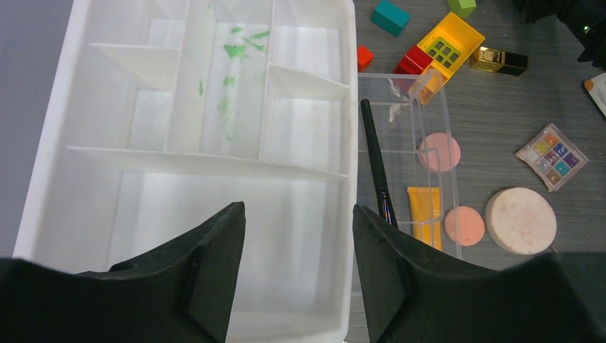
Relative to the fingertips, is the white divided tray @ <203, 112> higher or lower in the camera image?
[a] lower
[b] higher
[b] higher
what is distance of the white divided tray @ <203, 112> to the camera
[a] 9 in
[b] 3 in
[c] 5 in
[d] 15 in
[a] 9 in
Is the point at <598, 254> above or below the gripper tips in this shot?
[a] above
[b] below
[b] below
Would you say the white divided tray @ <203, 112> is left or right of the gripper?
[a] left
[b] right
[a] left
